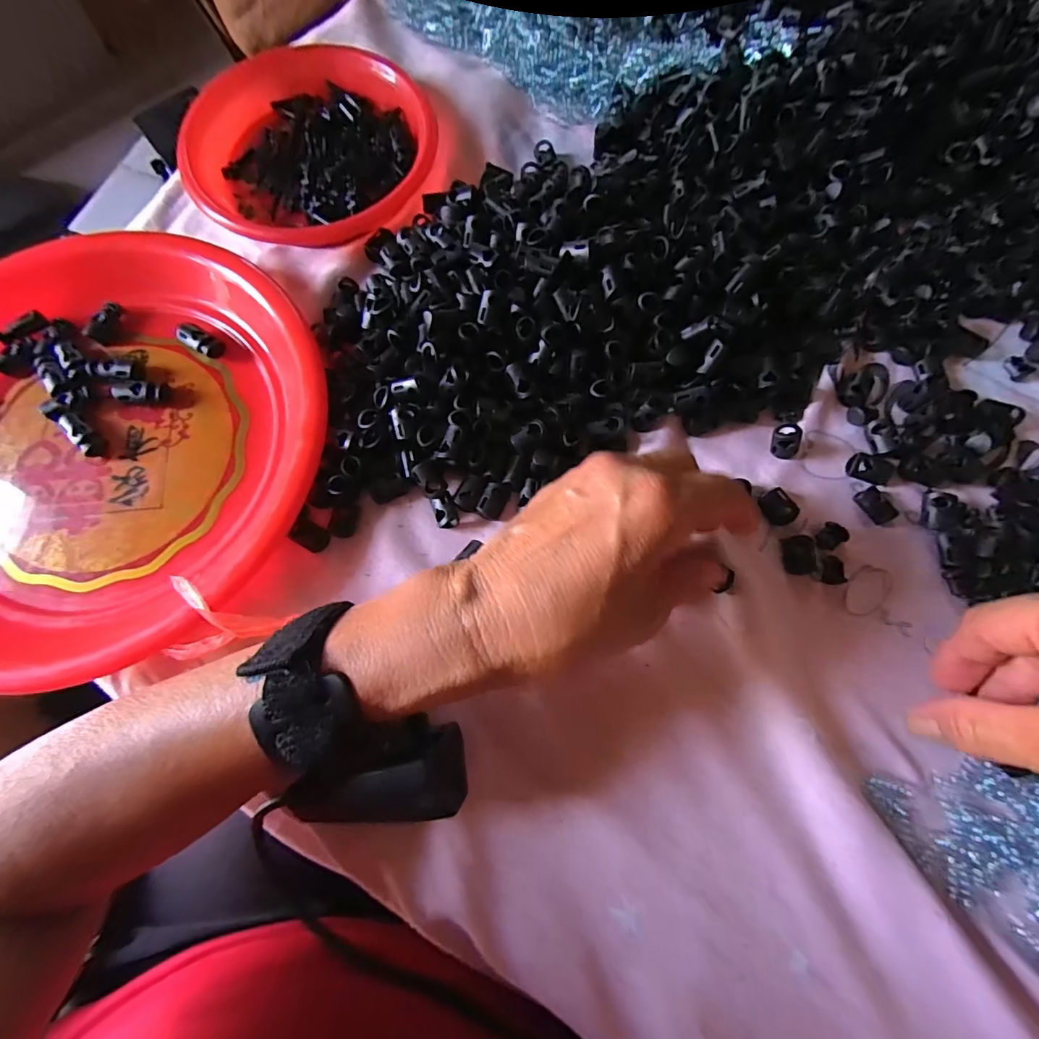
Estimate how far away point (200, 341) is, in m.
0.278
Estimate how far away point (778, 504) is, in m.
0.248
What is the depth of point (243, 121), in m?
0.302
